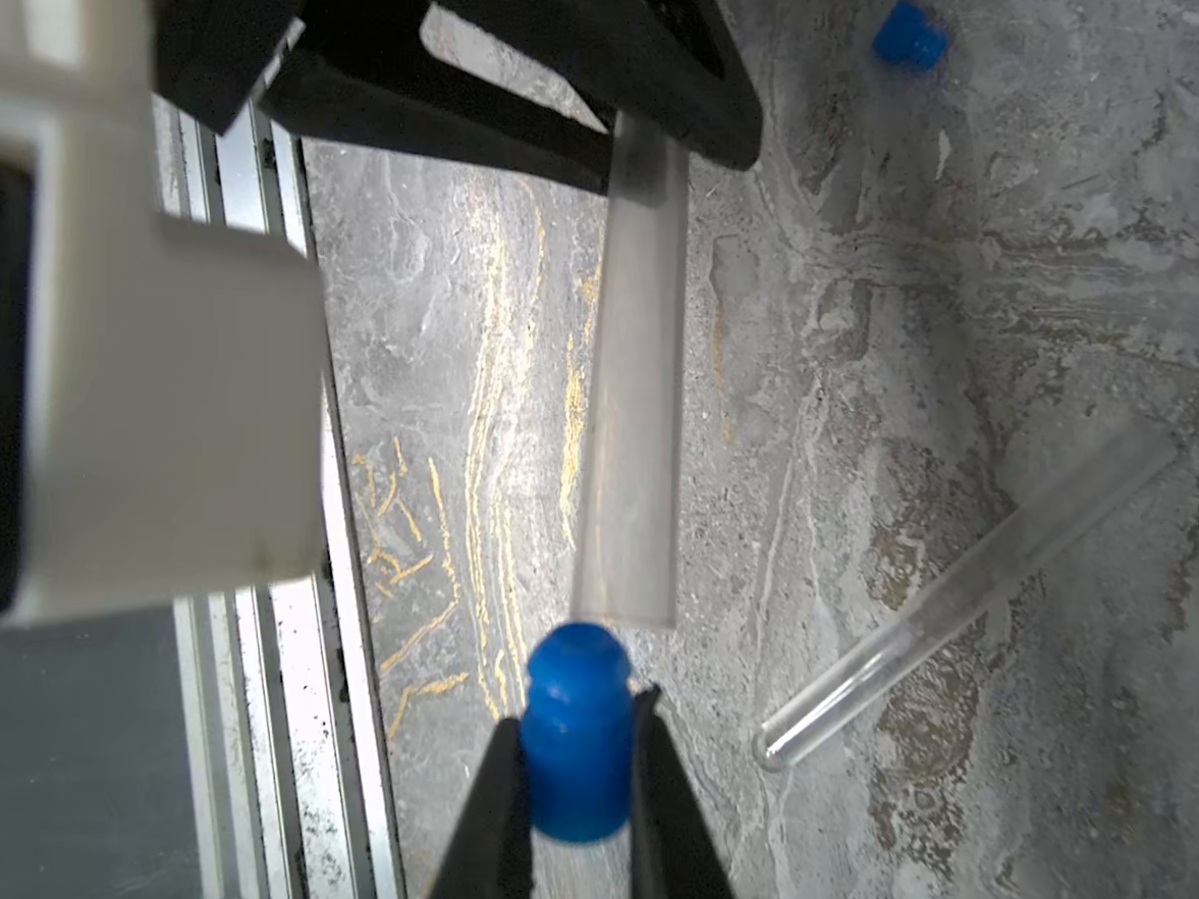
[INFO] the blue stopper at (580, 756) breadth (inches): 0.5
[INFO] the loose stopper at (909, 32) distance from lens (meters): 0.218
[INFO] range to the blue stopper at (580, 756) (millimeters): 84
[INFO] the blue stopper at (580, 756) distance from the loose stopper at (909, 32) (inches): 8.8
